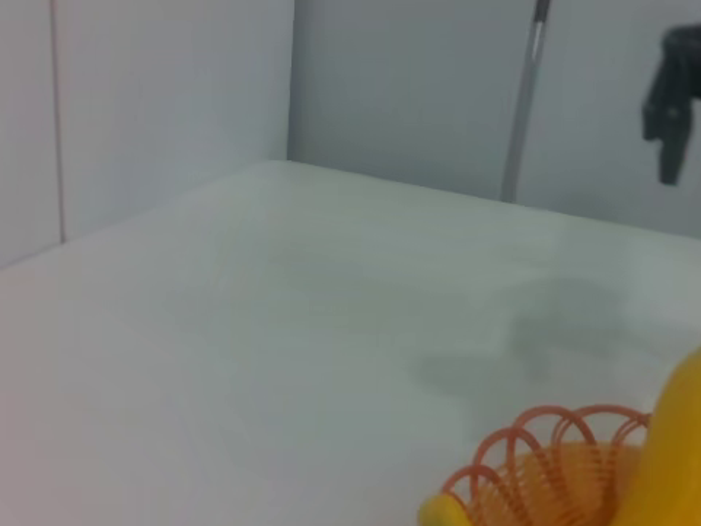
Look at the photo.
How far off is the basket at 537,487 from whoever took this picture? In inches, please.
13.8 inches.

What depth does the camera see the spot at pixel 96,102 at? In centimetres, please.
62.8 centimetres.

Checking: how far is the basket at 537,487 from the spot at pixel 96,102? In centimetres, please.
42.6 centimetres.

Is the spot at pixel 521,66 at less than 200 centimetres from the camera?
Yes.

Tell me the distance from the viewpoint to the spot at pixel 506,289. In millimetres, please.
630 millimetres.

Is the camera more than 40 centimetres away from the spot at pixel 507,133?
Yes.

